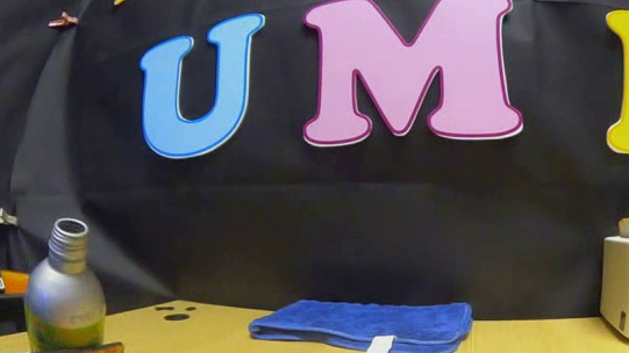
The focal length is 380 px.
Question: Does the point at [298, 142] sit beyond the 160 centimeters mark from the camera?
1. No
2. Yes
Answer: 1

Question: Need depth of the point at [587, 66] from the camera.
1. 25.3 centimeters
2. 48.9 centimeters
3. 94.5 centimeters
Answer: 2

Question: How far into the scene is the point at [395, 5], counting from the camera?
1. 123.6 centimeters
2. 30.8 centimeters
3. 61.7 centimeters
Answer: 3

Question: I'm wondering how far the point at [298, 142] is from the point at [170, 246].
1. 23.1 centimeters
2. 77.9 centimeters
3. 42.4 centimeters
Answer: 3

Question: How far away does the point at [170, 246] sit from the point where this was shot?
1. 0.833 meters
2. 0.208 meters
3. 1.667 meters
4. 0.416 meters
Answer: 1

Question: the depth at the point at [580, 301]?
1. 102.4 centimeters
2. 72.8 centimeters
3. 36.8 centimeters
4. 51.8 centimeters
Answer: 4

